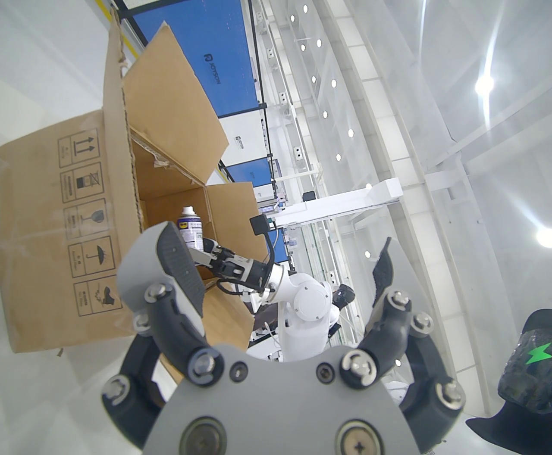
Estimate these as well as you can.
Measured from the camera, point 177,195 is 1.6 ft away.
A straight line from point 390,134 to point 74,384 would be 18.8 ft long.
The 3D distance between point 501,338 and point 408,106 comes to 17.0 ft.
Point 429,185 lies at roughly 14.1 ft from the camera.
The estimated depth of point 501,338 from the camera is 12.0 ft.
The distance from the camera to point 74,384 is 0.8 ft.
